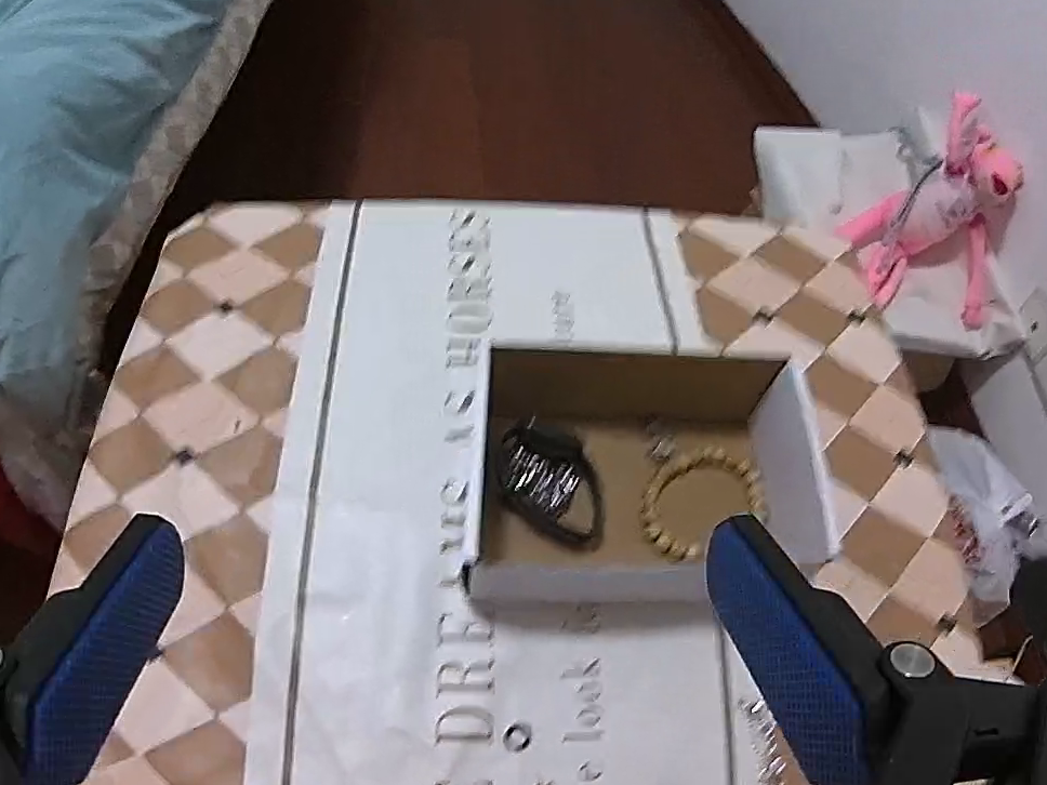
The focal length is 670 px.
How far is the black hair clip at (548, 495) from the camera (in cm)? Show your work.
Actual span ≈ 6.7 cm
Endpoints: (536, 423), (557, 542)
Span in the image = √((557 − 536)² + (542 − 423)²) = 121 px
Distance from the camera = focal length × actual span / span in the image = 670 × 6.7 / 121 = 37.1 cm
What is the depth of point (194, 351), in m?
0.43
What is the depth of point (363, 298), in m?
0.46
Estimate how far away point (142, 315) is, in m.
0.45
